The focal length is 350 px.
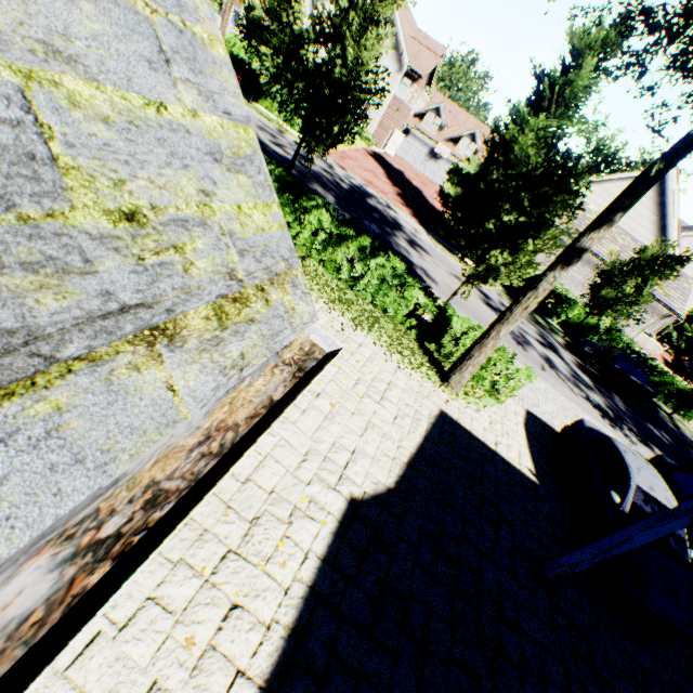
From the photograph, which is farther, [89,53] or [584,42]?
[584,42]

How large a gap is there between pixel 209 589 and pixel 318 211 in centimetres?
940

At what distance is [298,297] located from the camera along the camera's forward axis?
5.58 feet

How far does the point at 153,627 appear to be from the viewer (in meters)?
3.24

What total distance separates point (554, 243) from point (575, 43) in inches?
680

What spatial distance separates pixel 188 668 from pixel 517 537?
598 centimetres

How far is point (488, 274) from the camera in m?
11.0

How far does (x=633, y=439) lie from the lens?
15047mm

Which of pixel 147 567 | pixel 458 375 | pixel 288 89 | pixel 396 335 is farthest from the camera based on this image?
pixel 288 89

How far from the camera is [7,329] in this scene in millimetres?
709

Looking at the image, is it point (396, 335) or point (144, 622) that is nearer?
point (144, 622)

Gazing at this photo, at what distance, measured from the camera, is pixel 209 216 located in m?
1.26

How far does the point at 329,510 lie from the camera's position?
16.6ft

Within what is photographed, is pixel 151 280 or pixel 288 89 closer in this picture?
pixel 151 280

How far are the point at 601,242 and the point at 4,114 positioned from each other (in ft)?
105

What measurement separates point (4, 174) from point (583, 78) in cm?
2758

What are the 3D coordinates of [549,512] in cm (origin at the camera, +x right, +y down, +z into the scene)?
(462, 378, 788)

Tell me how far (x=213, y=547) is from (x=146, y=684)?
118 centimetres

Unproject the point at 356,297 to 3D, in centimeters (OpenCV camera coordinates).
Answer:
(31, -151, 1059)

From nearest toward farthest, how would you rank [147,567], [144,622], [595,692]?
1. [144,622]
2. [147,567]
3. [595,692]

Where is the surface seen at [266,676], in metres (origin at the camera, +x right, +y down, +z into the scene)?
(-0.78, 3.24, 3.41)

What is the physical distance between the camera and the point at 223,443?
1293 millimetres

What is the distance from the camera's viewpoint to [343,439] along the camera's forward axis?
20.4ft
